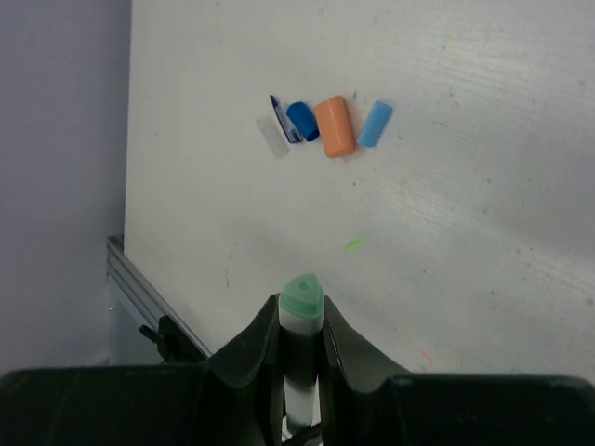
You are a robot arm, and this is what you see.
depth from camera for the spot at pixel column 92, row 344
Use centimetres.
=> Looks like 70.0 cm.
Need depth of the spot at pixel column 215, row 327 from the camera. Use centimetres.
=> The camera is 45.1 cm from the spot at pixel column 215, row 327.
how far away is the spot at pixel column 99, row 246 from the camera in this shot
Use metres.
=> Maybe 0.616 m.
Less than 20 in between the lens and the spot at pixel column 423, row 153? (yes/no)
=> yes
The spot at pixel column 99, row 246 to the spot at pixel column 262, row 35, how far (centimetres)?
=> approx 48.0 cm
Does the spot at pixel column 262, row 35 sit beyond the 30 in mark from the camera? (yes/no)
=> no
